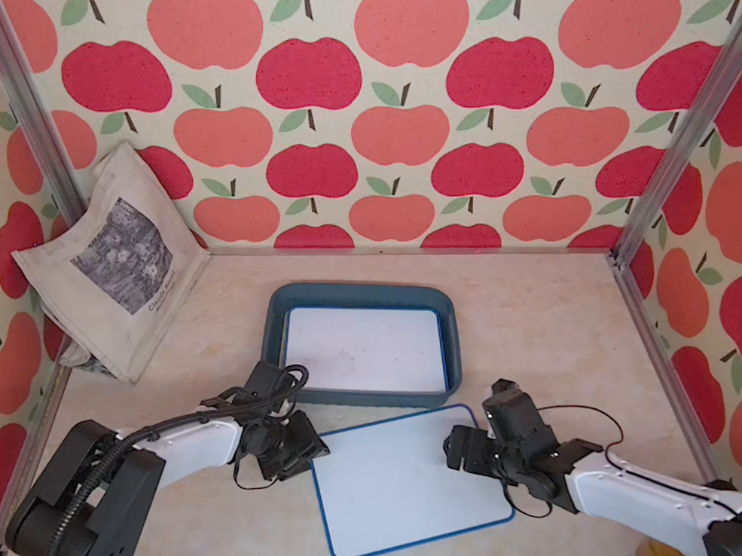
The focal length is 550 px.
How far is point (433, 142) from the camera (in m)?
1.078
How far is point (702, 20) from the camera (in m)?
0.892
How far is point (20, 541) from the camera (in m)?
0.467
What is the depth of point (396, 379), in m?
1.016
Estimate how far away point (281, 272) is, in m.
1.211
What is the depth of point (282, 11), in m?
0.900
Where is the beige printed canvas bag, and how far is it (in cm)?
(111, 287), 104.1 cm
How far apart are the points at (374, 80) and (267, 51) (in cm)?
19.3
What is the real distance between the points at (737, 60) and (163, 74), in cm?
95.8
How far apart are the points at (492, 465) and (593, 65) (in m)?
0.705
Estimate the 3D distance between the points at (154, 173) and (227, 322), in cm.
32.6
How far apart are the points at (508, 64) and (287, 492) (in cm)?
82.0
